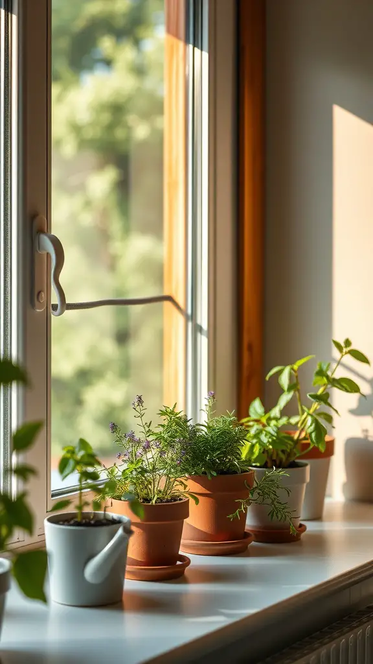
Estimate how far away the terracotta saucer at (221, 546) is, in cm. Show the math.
Edges: (180, 549), (253, 540)
True size ≈ 11.7 cm
Size in the image = sqrt((253 - 180)^2 + (549 - 540)^2) = 74 px
Focal length ≈ 1630 px
Depth = focal length * true size / size in the image = 1630 * 11.7 / 74 = 257.7 cm
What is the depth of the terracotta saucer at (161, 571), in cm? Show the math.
Edges: (125, 570), (189, 564)
True size ≈ 9.7 cm
Size in the image = sqrt((189 - 125)^2 + (570 - 564)^2) = 64 px
Depth = focal length * true size / size in the image = 1630 * 9.7 / 64 = 247.0 cm
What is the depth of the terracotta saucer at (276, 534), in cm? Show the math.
Edges: (247, 532), (306, 526)
True size ≈ 9.6 cm
Size in the image = sqrt((306 - 247)^2 + (532 - 526)^2) = 59 px
Depth = focal length * true size / size in the image = 1630 * 9.6 / 59 = 265.2 cm
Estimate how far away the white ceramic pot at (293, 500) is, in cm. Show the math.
Edges: (297, 462), (297, 526)
True size ≈ 10.6 cm
Size in the image = 526 - 462 = 64 px
Depth = focal length * true size / size in the image = 1630 * 10.6 / 64 = 270.0 cm
